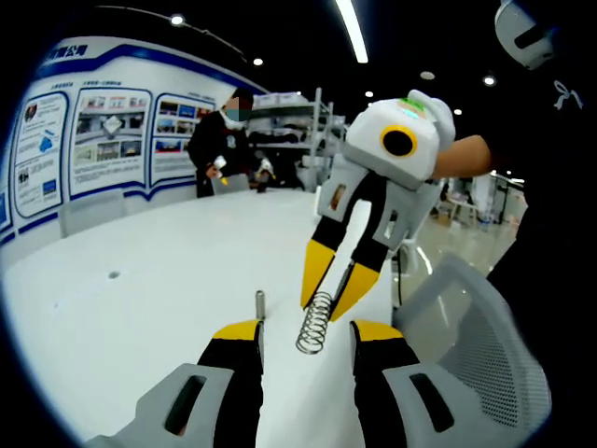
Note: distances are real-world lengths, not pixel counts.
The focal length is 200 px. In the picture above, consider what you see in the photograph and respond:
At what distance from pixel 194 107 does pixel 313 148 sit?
1.67 metres

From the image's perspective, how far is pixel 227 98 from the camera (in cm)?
235.4

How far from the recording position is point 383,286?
43.3cm

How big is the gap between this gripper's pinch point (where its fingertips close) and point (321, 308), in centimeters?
1.8

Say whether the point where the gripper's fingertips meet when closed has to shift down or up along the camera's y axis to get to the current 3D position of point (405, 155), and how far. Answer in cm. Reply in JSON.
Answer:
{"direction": "up", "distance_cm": 11.2}

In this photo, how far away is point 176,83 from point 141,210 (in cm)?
157.5

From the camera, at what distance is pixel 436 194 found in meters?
0.95

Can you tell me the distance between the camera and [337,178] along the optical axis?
15.8 centimetres

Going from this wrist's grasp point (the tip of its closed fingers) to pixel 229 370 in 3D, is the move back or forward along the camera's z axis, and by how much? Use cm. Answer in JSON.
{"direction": "back", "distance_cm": 5.9}

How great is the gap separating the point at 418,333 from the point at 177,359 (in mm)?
371

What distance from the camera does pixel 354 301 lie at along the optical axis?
130 mm

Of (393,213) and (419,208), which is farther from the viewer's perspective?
(419,208)

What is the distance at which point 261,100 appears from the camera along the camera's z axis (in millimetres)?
2330

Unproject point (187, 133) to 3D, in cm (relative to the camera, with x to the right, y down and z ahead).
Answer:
(-146.3, -121.3, 198.2)

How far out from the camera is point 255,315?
1.035 ft

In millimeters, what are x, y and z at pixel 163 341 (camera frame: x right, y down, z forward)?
(-216, 174, 212)

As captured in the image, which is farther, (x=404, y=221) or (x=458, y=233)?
(x=458, y=233)

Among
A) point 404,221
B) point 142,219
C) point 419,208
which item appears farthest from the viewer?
point 419,208

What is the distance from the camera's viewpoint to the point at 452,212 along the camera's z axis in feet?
12.86

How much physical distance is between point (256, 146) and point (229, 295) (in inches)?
96.13

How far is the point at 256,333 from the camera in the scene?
3.39 inches

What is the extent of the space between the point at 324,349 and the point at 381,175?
251 millimetres

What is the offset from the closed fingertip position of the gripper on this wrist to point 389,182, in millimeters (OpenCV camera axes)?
(72, -99, 43)

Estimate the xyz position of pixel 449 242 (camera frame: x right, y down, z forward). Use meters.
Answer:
(2.451, 0.225, 2.669)

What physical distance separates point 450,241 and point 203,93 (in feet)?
14.48

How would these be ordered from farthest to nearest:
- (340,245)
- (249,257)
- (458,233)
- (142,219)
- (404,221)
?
(458,233) > (142,219) > (340,245) > (249,257) > (404,221)

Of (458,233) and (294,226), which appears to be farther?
(458,233)
